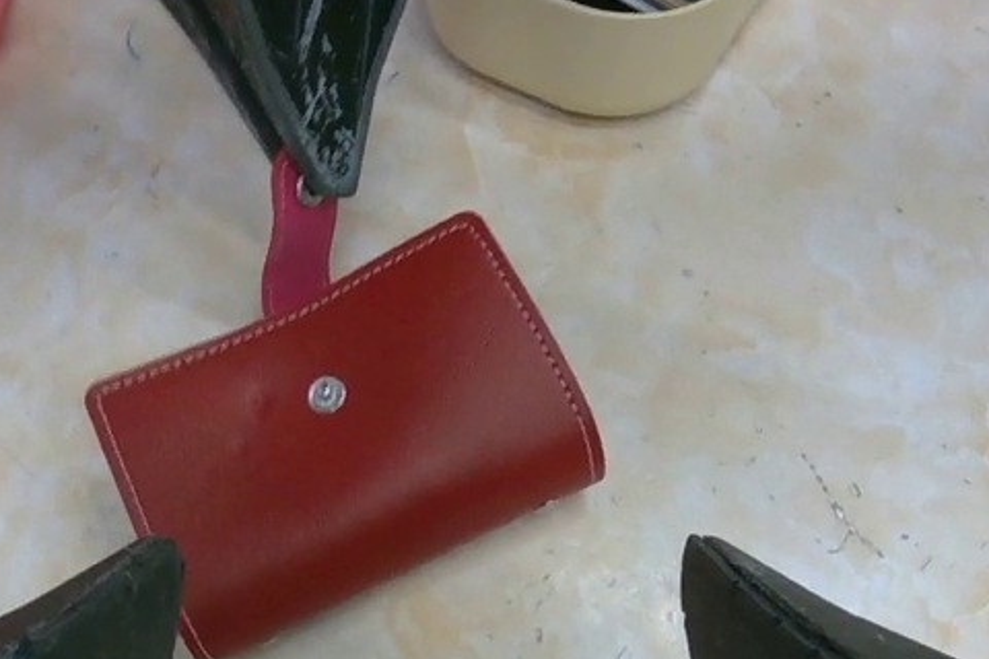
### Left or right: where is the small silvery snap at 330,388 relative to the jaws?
left

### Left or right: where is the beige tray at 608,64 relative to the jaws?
right

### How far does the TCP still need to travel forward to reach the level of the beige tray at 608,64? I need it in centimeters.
17.3 centimeters

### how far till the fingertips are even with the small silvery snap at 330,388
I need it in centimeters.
6.2 centimeters

